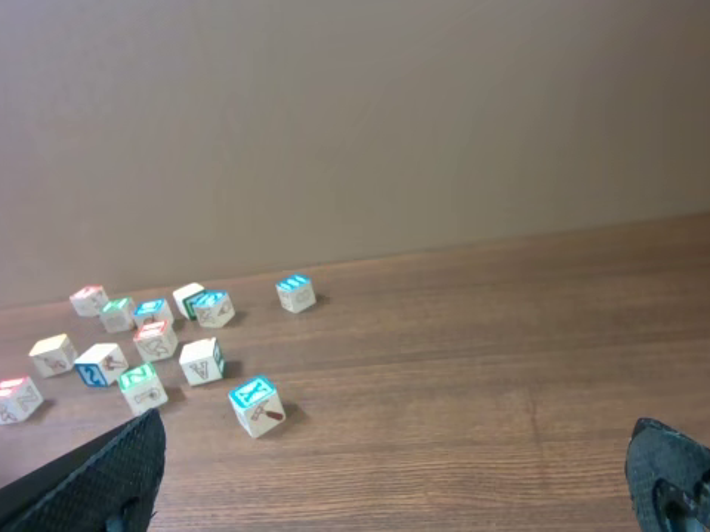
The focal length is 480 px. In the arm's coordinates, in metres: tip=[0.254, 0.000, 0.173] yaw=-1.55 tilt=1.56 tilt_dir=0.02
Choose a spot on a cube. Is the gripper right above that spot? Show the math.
Cube: pixel (255, 398)
Where the gripper would land: below the image
Offset right in the image ≈ -0.134 m
Offset up in the image ≈ 0.212 m
Image right, in the arm's axes = (cos(yaw), sin(yaw)) = (cos(-1.55), sin(-1.55)) = (0.021, -1.000)
Image up, in the arm's axes = (-sin(yaw), cos(yaw)) = (1.000, 0.021)
Move = offset right × image right + offset up × image up = -0.134 × (0.021, -1.000) + 0.212 × (1.000, 0.021) = (0.209, 0.138) m
Goal = tip + move = (0.254, 0.000) + (0.209, 0.138) = (0.463, 0.138) m
Distance to move = √(0.209² + 0.138²) = 0.250 m
Lined up (within 0.02 m)? 0.250 ≥ 0.02, so no
